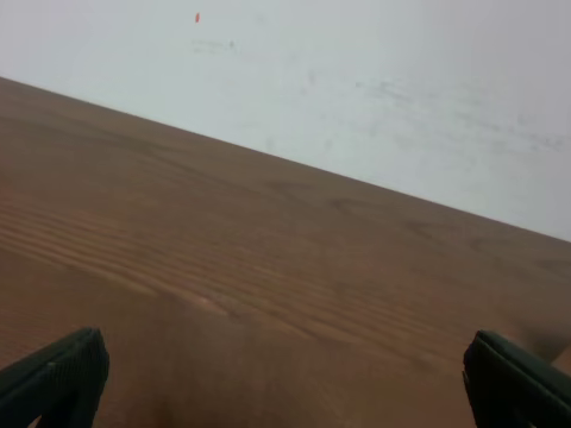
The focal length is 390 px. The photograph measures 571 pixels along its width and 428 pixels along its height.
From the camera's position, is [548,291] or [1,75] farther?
[1,75]

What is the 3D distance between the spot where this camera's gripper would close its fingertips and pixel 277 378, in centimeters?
20.5

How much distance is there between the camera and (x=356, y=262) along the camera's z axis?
43.3cm

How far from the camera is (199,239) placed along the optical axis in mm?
397

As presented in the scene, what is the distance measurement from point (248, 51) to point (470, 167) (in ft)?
1.26

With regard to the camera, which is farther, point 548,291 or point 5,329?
point 548,291

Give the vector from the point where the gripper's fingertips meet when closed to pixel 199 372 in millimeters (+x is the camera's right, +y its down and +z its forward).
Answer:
(-59, 77, 173)

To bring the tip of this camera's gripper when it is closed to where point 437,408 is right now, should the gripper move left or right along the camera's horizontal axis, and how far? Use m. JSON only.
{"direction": "right", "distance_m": 0.118}

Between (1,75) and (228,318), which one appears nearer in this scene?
(228,318)

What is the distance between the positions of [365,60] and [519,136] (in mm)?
258

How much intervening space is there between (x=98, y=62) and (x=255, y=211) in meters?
0.36

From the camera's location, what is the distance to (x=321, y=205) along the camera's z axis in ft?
1.74

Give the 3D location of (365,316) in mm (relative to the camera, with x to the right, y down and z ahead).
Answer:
(75, 96, 361)

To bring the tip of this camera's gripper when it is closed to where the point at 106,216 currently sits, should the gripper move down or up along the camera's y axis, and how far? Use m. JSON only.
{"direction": "up", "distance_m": 0.031}

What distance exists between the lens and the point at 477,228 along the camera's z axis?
0.59 metres

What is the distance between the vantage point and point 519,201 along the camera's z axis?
628 mm

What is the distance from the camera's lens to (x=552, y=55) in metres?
0.52

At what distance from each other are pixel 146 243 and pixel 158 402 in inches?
6.51

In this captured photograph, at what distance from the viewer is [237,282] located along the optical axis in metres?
0.36

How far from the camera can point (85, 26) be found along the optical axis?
0.57 m

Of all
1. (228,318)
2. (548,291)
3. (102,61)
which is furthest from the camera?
(102,61)

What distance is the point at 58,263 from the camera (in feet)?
1.05

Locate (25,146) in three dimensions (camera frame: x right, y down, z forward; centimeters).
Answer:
(-31.4, -8.1, 46.0)

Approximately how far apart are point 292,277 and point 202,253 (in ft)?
0.30

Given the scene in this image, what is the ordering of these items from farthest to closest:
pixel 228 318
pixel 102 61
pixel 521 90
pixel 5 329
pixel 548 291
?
1. pixel 102 61
2. pixel 521 90
3. pixel 548 291
4. pixel 228 318
5. pixel 5 329

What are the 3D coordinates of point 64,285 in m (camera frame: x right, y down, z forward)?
(-0.175, 0.057, 0.302)

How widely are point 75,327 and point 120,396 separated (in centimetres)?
6.6
